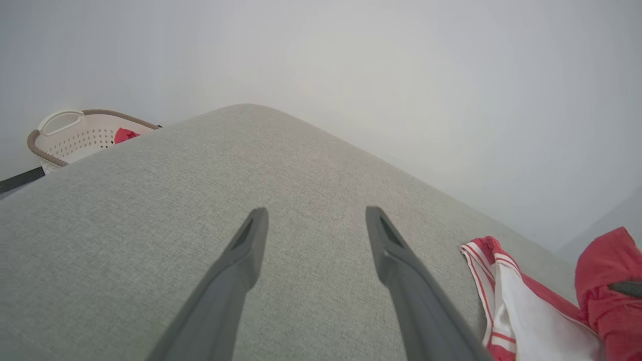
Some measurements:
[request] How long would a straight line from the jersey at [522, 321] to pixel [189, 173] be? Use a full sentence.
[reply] In the real scene, the jersey at [522, 321] and pixel [189, 173] are separated by 39.3 cm, point to point.
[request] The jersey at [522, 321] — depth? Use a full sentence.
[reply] From where the picture was taken, the jersey at [522, 321] is about 25.0 cm away.
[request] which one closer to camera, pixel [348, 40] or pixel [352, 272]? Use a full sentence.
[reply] In the depth comparison of pixel [348, 40] and pixel [352, 272], the closer one is pixel [352, 272].
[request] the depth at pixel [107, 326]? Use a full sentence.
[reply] Pixel [107, 326] sits 15.6 cm from the camera.
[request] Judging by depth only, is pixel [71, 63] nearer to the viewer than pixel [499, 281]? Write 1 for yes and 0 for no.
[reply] 0
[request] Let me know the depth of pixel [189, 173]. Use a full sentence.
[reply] Relative to the camera, pixel [189, 173] sits at a depth of 27.6 cm.
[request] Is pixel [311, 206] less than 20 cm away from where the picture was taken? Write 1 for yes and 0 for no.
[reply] 0
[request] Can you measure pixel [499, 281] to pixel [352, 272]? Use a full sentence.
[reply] Pixel [499, 281] and pixel [352, 272] sit about 17.4 cm from each other.
